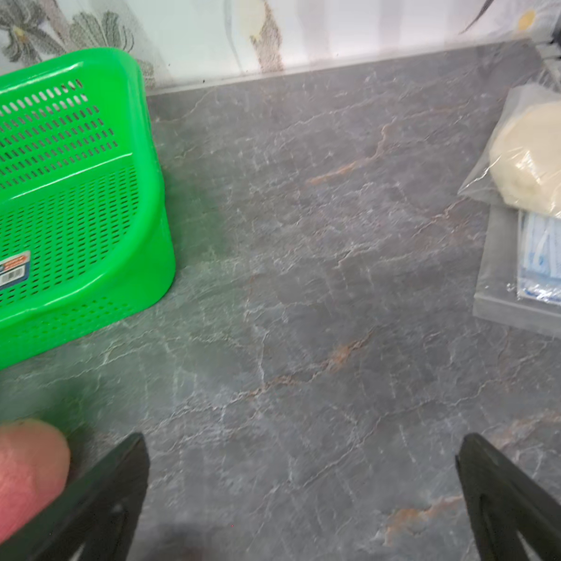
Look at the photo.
Laterally, the bright green perforated plastic basket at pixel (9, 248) lies away from the gripper tips by 31.7 cm left.
Counting only the direction the gripper points, the bright green perforated plastic basket is ahead of the jaw tips by 25.1 cm.
